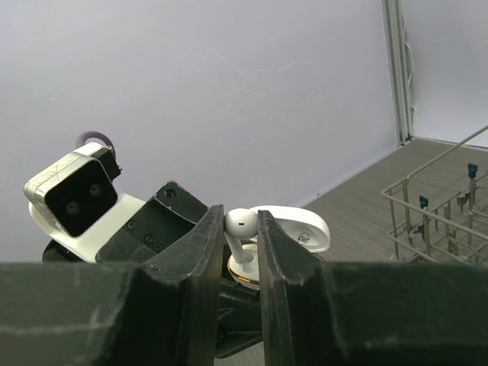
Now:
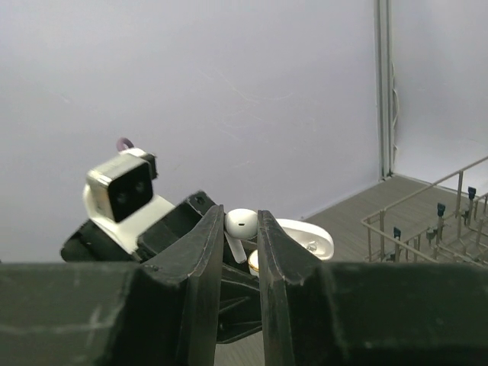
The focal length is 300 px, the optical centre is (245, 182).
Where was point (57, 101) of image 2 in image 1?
[42, 102]
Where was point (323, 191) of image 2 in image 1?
[338, 165]
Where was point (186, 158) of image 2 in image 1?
[187, 146]
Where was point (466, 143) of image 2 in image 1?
out of view
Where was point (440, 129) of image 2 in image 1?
[463, 81]
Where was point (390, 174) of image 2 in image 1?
[410, 138]
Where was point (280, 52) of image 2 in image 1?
[275, 18]
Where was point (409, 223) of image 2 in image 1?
[437, 189]
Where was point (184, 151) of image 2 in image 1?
[183, 139]
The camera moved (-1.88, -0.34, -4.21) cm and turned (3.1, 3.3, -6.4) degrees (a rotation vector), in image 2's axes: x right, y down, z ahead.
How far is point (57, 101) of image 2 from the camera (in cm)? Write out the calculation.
In image 1: (42, 102)
Lens distortion: small
Without the rotation = (42, 102) rotated by (-3.1, -3.3, 6.4) degrees = (29, 93)
Shift in x = 29 - 57 = -28 px
Pixels from centre = 29 - 245 = -216 px
Depth = (focal length × move right - pixels from centre × move ahead) / shift = (300 × (-1.88) - (-216) × (-4.21)) / (-28) = (-564 - 909.36) / (-28) = -1473.36 / (-28) = 52.6 cm
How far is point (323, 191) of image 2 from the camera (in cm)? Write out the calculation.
In image 1: (338, 165)
Lens distortion: small
Without the rotation = (338, 165) rotated by (-3.1, -3.3, 6.4) degrees = (320, 191)
Shift in x = 320 - 323 = -3 px, too small to triangulate
Depth ≈ 84.8 cm
